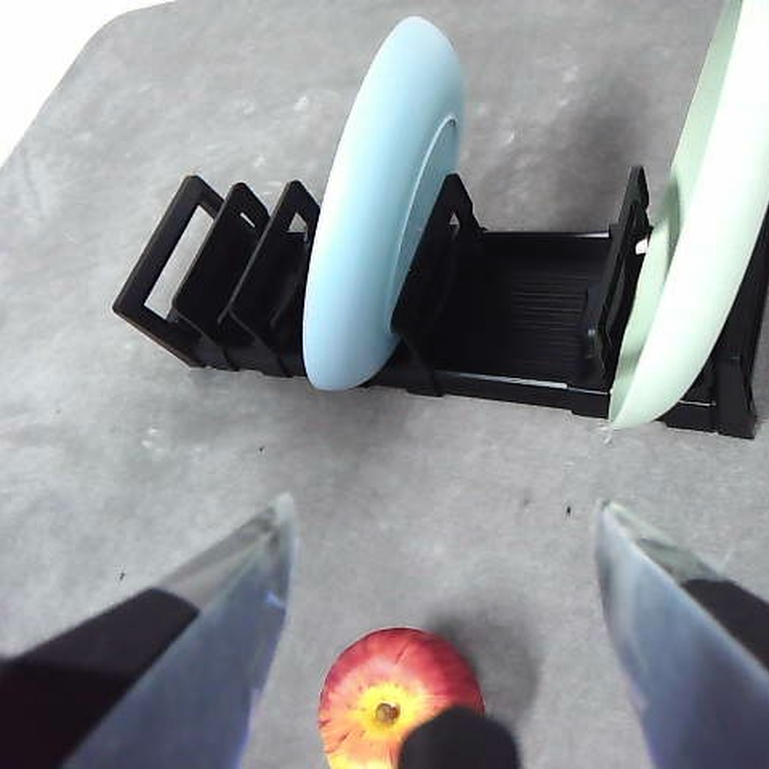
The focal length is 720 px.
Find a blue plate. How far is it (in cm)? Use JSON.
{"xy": [378, 241], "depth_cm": 31.5}
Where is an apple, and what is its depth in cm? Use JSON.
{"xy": [388, 697], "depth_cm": 31.2}
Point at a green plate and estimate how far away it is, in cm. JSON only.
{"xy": [715, 210], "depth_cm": 22.9}
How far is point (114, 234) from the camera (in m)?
0.665
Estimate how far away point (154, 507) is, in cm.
49.0
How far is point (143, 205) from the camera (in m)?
0.671
